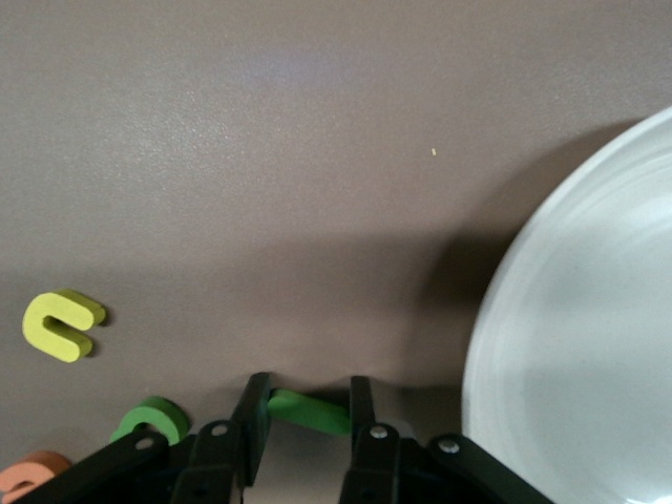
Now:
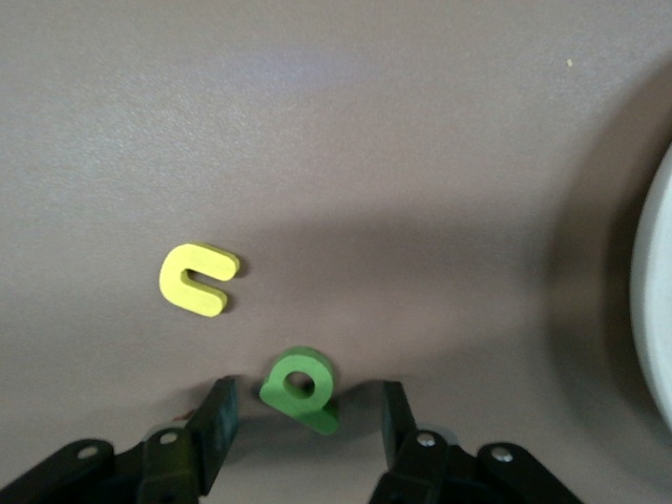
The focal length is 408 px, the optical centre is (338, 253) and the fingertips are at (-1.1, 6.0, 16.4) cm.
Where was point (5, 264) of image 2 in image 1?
out of view
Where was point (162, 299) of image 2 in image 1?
[24, 343]
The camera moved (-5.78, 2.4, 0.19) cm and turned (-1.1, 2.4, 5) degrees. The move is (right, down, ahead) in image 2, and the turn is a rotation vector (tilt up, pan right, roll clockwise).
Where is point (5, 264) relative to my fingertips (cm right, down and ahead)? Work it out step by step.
Same point in image 1: out of view, so can't triangulate
Depth by eye: about 14.8 cm
Right of the camera: about -12.3 cm
Down from the camera: about 0.4 cm
From the fingertips = (right, down, depth) - fingertips = (-12.3, 0.4, 14.8) - (-1.1, 6.0, 16.4) = (-11.2, -5.6, -1.6) cm
Between the fingers? no
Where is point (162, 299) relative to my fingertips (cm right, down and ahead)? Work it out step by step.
Same point in image 1: (24, 343)
Lens distortion: small
Corrected for the turn = (24, 343) rotated by (1.1, -2.4, -5) degrees = (7, 366)
Shift in x = 7 - 162 = -155 px
Pixels from centre = 7 - 338 = -331 px
Depth = (focal length * move right - pixels from centre * move ahead) / shift = (408 * (-5.78) - (-331) * 0.19) / (-155) = (-2358.24 - (-62.89)) / (-155) = -2295.35 / (-155) = 14.8 cm
Right of the camera = (x - centre x) * depth / focal length = (162 - 338) * 14.8 / 408 = -6.4 cm
Down from the camera = (y - centre y) * depth / focal length = (299 - 253) * 14.8 / 408 = 1.7 cm
From the fingertips = (right, down, depth) - fingertips = (-6.4, 1.7, 14.8) - (-1.1, 6.0, 16.4) = (-5.3, -4.3, -1.6) cm
Between the fingers? no
